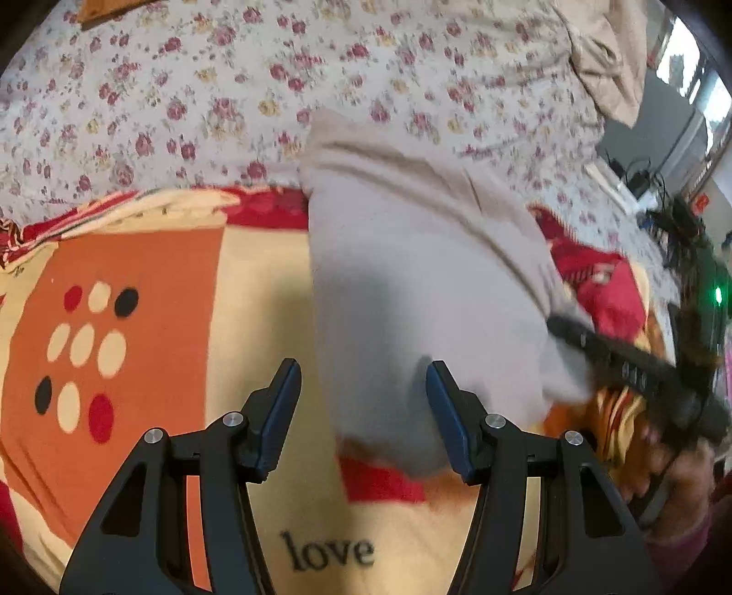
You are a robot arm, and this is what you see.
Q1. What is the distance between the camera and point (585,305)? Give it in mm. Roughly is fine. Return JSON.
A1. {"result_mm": 290}

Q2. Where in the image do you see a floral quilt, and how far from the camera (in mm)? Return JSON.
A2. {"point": [228, 92], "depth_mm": 240}

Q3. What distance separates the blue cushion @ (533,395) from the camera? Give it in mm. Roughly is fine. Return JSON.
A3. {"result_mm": null}

